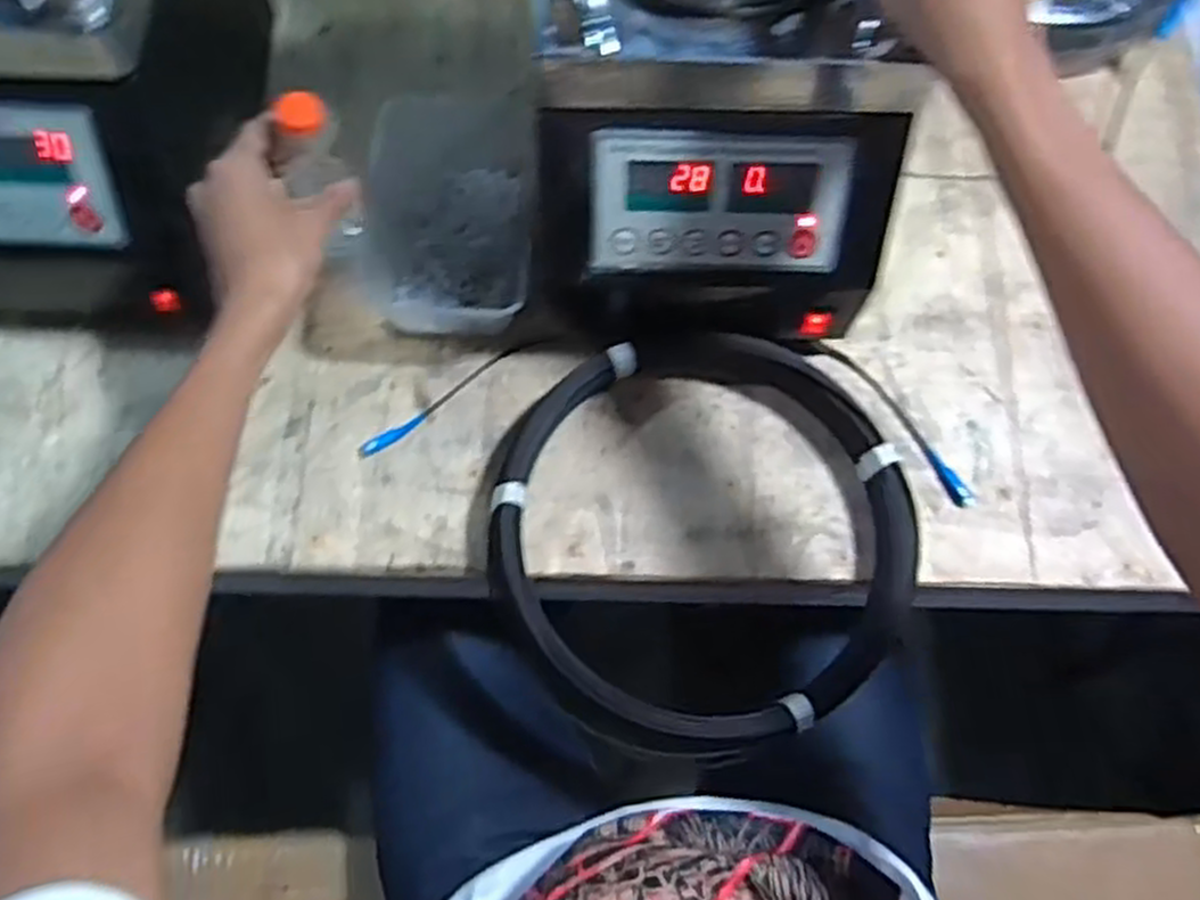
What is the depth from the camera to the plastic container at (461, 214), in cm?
66.5
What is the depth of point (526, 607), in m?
0.592
